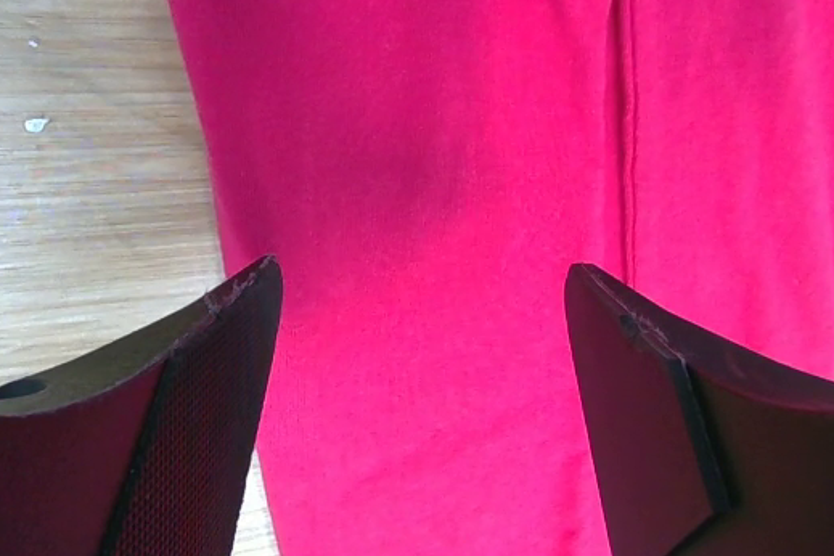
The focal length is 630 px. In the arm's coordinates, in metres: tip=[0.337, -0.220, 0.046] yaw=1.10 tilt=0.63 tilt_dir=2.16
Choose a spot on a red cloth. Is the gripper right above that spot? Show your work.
Red cloth: pixel (498, 47)
Spot straight below the gripper: (392, 232)
Error right in the image ≈ 0.030 m
Error up in the image ≈ 0.049 m
Image right, in the arm's axes = (cos(yaw), sin(yaw)) = (cos(1.10), sin(1.10)) = (0.454, 0.891)
Image up, in the arm's axes = (-sin(yaw), cos(yaw)) = (-0.891, 0.454)
Move = error right × image right + error up × image up = 0.030 × (0.454, 0.891) + 0.049 × (-0.891, 0.454) = (-0.030, 0.049) m
New position = tip + move = (0.337, -0.220) + (-0.030, 0.049) = (0.307, -0.171) m
Length of the move = √((-0.030)² + 0.049²) = 0.057 m
Lined up (within 0.02 m)? 0.057 ≥ 0.02, so no
